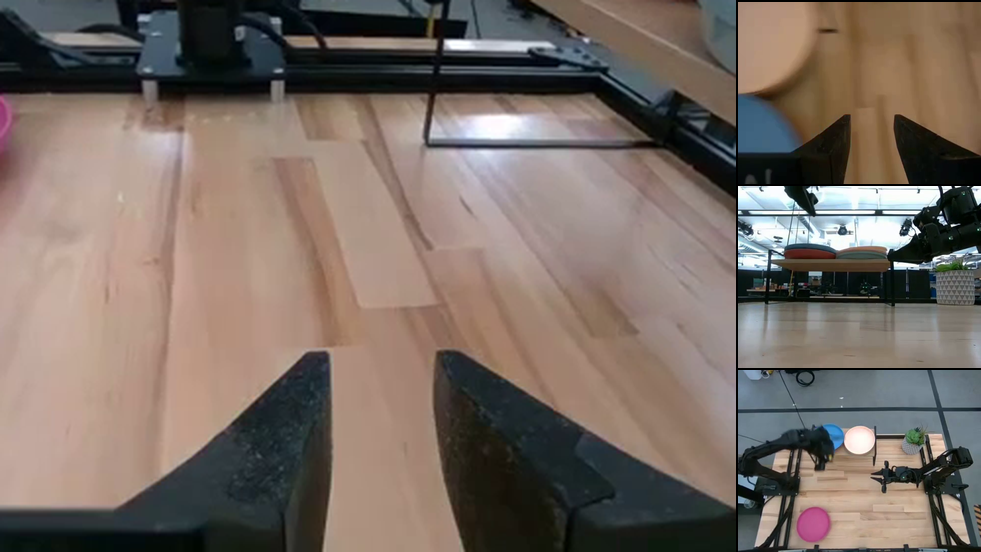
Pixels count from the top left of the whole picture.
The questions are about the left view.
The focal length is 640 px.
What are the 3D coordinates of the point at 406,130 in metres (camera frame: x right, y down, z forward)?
(0.031, -0.116, 0.506)

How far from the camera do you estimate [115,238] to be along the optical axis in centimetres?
35.0

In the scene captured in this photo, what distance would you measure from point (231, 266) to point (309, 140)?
172mm

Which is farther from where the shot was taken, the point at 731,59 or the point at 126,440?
the point at 126,440

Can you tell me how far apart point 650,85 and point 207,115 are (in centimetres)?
39.5

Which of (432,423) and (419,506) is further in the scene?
(432,423)

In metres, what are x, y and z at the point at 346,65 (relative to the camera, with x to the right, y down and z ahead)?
(-0.020, -0.193, 0.580)

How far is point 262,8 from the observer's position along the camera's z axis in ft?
1.829

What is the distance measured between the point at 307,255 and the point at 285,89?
0.830 feet

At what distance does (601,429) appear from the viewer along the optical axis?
10.65 inches

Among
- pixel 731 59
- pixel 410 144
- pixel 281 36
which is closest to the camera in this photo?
pixel 731 59

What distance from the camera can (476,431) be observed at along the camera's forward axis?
0.281 ft

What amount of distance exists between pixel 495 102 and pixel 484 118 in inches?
1.67

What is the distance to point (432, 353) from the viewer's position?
0.981 feet

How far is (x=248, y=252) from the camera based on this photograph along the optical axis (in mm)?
351

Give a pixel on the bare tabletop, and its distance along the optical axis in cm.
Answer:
(354, 224), 38.4 cm

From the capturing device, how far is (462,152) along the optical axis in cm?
48.3

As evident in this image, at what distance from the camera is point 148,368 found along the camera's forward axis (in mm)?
273
